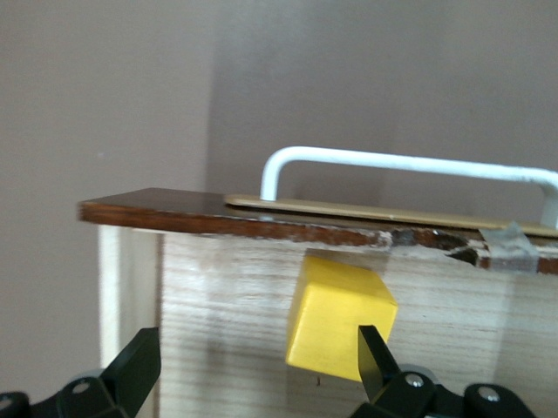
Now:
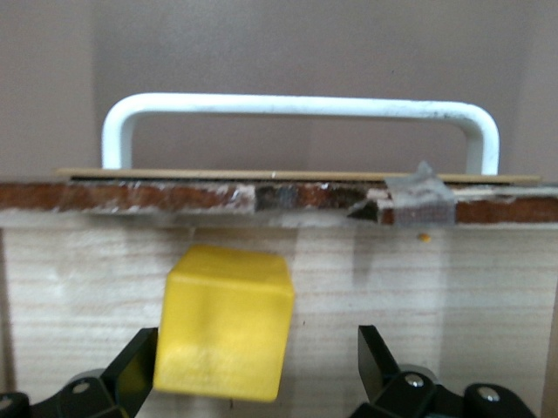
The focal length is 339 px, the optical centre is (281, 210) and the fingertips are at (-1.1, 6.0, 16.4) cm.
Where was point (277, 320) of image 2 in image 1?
[383, 325]
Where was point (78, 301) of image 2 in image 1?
[213, 290]
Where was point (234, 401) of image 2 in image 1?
[327, 379]
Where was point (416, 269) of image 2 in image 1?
[484, 293]
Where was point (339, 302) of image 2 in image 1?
[415, 313]
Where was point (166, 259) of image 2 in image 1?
[282, 265]
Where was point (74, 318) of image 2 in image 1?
[208, 302]
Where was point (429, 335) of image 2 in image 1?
[488, 349]
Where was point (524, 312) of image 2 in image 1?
out of view
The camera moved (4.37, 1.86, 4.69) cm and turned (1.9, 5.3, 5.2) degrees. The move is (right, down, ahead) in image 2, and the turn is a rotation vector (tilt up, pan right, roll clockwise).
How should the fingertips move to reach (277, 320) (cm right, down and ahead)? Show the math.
In image 1: (383, 325)
Lens distortion: small
Without the rotation = (383, 325) rotated by (-1.9, -5.3, -5.2) degrees = (361, 326)
Disparity in x = 361 - 277 = 84 px
Pixels from centre = 361 - 281 = 80 px
Depth = (focal length * move right - pixels from centre * move ahead) / disparity = (339 * 4.37 - 80 * 4.69) / 84 = (1481.43 - 375.2) / 84 = 1106.23 / 84 = 13.2 cm
Right of the camera = (x - centre x) * depth / focal length = (277 - 281) * 13.2 / 339 = -0.2 cm
Down from the camera = (y - centre y) * depth / focal length = (320 - 210) * 13.2 / 339 = 4.3 cm
From the fingertips = (right, down, depth) - fingertips = (-0.2, 4.3, 13.2) - (-1.1, 6.0, 16.4) = (0.9, -1.7, -3.2) cm
Between the fingers? no
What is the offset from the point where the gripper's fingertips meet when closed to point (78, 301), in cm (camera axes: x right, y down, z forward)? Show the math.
In image 1: (213, 290)
Lens distortion: small
Without the rotation = (213, 290) rotated by (-1.9, -5.3, -5.2) degrees = (187, 311)
Disparity in x = 187 - 78 = 109 px
Pixels from centre = 187 - 281 = -94 px
Depth = (focal length * move right - pixels from centre * move ahead) / disparity = (339 * 4.37 - (-94) * 4.69) / 109 = (1481.43 - (-440.86)) / 109 = 1922.29 / 109 = 17.6 cm
Right of the camera = (x - centre x) * depth / focal length = (78 - 281) * 17.6 / 339 = -10.5 cm
Down from the camera = (y - centre y) * depth / focal length = (301 - 210) * 17.6 / 339 = 4.7 cm
From the fingertips = (right, down, depth) - fingertips = (-10.5, 4.7, 17.6) - (-1.1, 6.0, 16.4) = (-9.4, -1.3, 1.2) cm
Between the fingers? no
